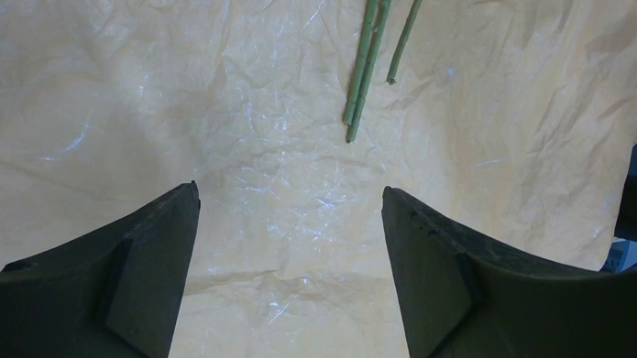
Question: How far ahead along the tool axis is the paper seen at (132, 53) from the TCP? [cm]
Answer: 8.1

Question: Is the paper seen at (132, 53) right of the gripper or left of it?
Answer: left

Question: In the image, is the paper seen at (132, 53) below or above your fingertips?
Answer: above

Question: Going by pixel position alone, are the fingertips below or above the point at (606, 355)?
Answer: above

